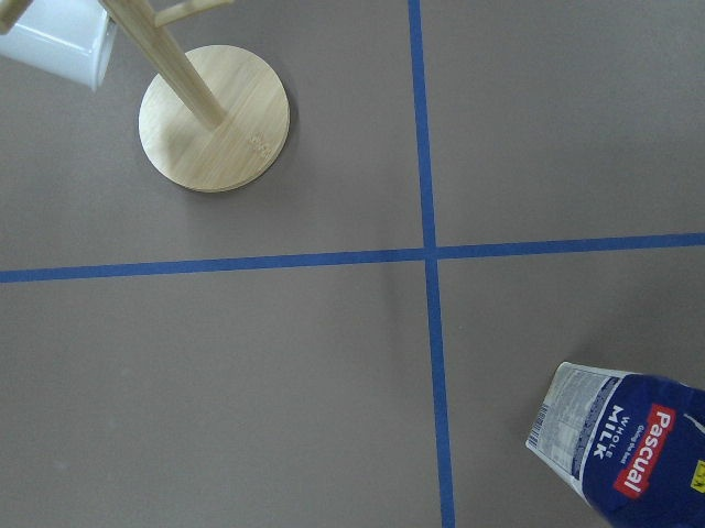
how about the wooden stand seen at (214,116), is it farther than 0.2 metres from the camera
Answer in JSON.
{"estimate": true}
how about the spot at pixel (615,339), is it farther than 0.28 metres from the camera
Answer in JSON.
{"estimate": true}
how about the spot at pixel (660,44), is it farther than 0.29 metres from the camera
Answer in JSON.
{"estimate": true}
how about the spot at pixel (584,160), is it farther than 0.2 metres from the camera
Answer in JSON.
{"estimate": true}
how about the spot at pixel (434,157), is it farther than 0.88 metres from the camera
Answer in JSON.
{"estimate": false}
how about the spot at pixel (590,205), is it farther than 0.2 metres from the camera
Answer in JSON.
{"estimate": true}
